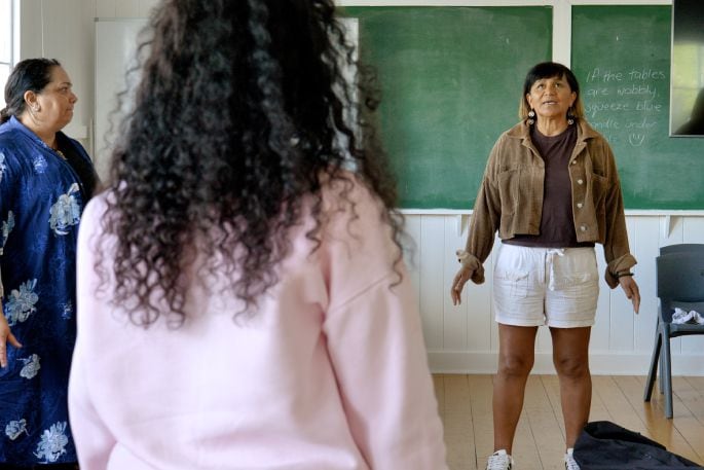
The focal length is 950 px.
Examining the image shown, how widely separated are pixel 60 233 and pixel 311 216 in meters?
2.08

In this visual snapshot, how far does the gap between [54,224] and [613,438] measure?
194 cm

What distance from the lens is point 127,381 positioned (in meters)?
1.04

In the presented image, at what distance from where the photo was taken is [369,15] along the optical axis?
185 inches

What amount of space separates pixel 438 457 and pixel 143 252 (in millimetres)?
391

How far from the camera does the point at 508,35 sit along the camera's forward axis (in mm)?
4648

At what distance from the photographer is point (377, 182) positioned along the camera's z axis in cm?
107

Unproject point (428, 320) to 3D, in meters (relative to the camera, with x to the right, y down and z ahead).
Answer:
(0.39, 0.44, 4.88)

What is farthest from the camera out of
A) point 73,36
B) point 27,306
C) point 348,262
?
point 73,36

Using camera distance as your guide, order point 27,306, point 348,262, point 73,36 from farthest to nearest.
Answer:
point 73,36 → point 27,306 → point 348,262

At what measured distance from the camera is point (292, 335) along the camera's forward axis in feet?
3.21

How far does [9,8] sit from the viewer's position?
12.2 feet

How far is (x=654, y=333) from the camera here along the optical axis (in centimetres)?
478

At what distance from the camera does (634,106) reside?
4.62 metres

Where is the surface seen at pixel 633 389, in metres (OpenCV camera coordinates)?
(1.35, 0.74, 4.52)

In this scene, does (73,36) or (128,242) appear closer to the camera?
(128,242)

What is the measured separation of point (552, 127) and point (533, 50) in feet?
5.39

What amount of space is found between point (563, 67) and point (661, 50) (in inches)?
66.7

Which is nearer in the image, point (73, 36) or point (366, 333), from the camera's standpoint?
point (366, 333)

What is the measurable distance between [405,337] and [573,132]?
2.24m

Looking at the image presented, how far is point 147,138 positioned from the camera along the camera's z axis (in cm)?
103

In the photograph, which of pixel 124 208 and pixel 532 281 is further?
pixel 532 281

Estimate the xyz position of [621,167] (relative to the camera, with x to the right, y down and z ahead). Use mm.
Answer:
(1324, -334, 4652)
